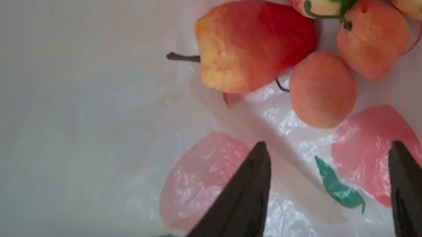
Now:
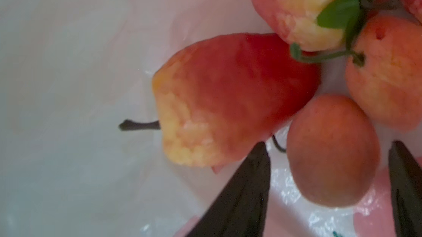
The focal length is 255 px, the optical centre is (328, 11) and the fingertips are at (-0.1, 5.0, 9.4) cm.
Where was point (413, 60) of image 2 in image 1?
[385, 28]
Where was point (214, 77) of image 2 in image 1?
[243, 26]
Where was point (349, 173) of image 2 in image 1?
[332, 100]
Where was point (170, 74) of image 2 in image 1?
[212, 19]
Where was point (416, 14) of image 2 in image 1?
out of view
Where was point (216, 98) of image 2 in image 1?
[244, 40]
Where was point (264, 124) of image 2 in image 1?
[276, 65]
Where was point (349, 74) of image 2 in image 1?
[340, 37]
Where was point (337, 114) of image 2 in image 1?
[328, 62]
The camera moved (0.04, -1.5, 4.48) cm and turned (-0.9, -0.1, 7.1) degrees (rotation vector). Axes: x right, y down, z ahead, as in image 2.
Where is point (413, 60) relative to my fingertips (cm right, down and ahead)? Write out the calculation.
Same point in image 1: (385, 28)
Lens distortion: small
With the camera's turn undone = (385, 28) rotated by (0.9, 0.1, -7.1) degrees = (387, 17)
Shift in y = 17 - 60 = -43 px
Pixels from centre = 17 - 11 = 6 px
Depth = (focal length * move down - pixels from centre * move ahead) / shift = (255 * (-1.5) - 6 * 4.48) / (-43) = (-382.5 - 26.88) / (-43) = -409.38 / (-43) = 9.5 cm
Right of the camera = (x - centre x) * depth / focal length = (413 - 328) * 9.5 / 255 = 3.2 cm
Down from the camera = (y - centre y) * depth / focal length = (60 - 11) * 9.5 / 255 = 1.8 cm
Offset = (right, down, depth) - fingertips = (3.2, 1.8, 9.5) - (-0.1, 5.0, 9.4) = (3.3, -3.2, 0.1) cm
If I closed now, would that point be between the fingertips? no
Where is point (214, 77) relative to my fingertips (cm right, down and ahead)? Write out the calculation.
Same point in image 1: (243, 26)
Lens distortion: small
With the camera's turn undone = (243, 26) rotated by (0.9, 0.1, -7.1) degrees = (246, 32)
Shift in y = 32 - 77 = -45 px
Pixels from centre = 32 - 11 = 21 px
Depth = (focal length * move down - pixels from centre * move ahead) / shift = (255 * (-1.5) - 21 * 4.48) / (-45) = (-382.5 - 94.08) / (-45) = -476.58 / (-45) = 10.6 cm
Right of the camera ~ -4.8 cm
Down from the camera ~ 2.6 cm
Offset = (right, down, depth) - fingertips = (-4.8, 2.6, 10.6) - (-0.1, 5.0, 9.4) = (-4.7, -2.4, 1.2) cm
If I closed now, would that point be between the fingertips? no
